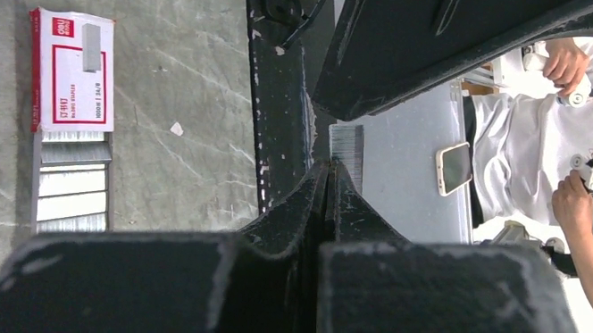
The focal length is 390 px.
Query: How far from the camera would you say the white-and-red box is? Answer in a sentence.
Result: Measured from the camera, the white-and-red box is 21.2 cm away.
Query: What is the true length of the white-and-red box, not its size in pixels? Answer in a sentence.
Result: The maximum extent of the white-and-red box is roughly 6.6 cm.
